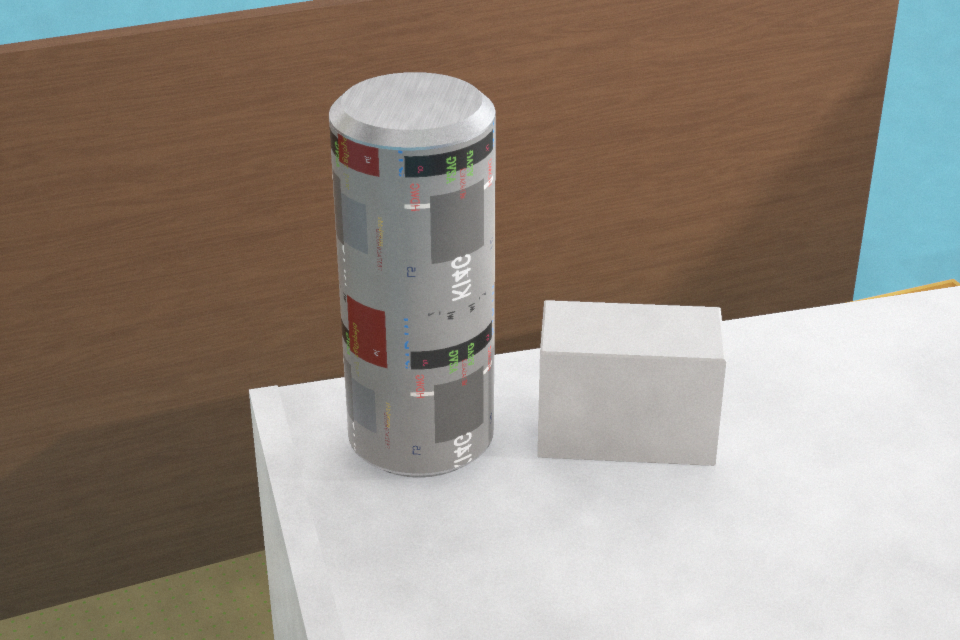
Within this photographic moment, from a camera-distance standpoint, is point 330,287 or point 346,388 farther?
point 330,287

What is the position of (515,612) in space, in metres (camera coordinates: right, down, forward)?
(0.011, 0.092, 0.466)

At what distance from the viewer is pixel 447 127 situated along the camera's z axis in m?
0.46

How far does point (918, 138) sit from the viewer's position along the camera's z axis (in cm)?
343.1

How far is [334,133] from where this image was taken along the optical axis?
465 millimetres

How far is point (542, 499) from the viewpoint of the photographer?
513 mm

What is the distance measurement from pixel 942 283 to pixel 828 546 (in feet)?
3.13

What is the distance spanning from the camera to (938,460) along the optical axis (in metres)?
0.53

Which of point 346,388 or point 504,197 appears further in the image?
point 504,197

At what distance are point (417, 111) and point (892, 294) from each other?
0.99 meters

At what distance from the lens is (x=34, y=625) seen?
3.852 ft

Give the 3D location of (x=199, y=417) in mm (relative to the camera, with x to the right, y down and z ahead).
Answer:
(-267, 93, 1413)

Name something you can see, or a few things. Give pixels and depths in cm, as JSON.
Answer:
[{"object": "can", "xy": [416, 269], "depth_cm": 47.4}]

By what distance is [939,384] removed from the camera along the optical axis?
572 millimetres

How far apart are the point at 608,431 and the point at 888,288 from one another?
2453mm

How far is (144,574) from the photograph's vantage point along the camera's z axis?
1.48 metres

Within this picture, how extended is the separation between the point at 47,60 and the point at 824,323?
0.78 metres

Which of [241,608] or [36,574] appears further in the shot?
[36,574]
